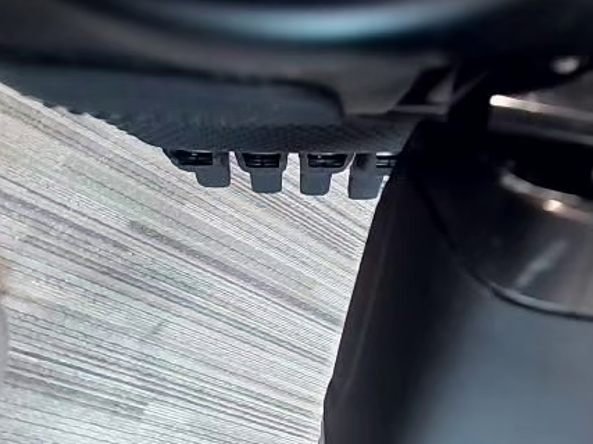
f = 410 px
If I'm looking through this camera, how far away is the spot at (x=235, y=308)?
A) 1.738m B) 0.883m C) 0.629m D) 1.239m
C) 0.629m
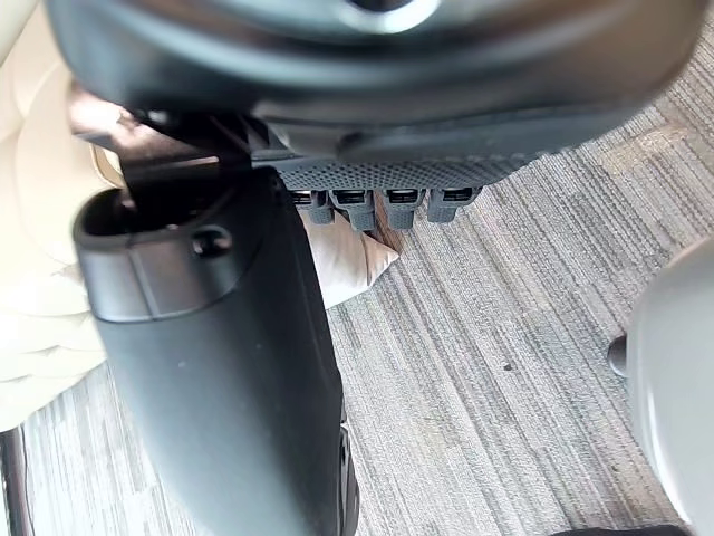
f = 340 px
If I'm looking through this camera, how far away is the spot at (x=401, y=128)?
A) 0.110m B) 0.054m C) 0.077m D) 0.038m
B) 0.054m
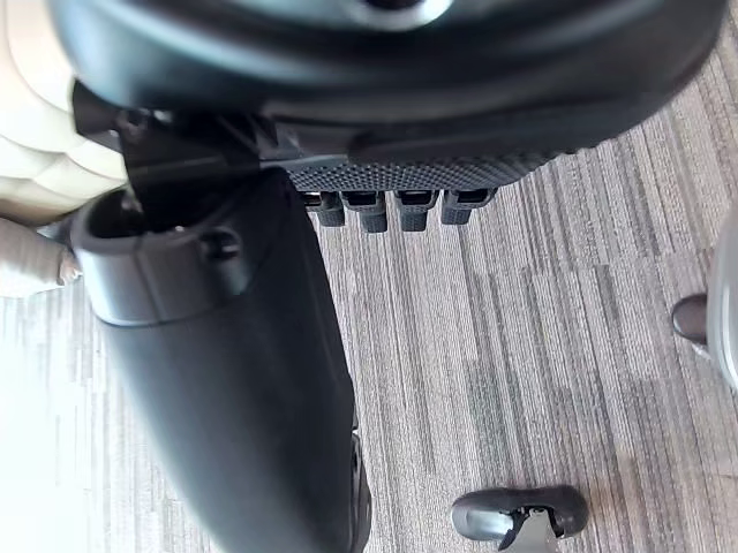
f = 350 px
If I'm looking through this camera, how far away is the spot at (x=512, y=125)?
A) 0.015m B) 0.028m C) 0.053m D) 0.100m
C) 0.053m
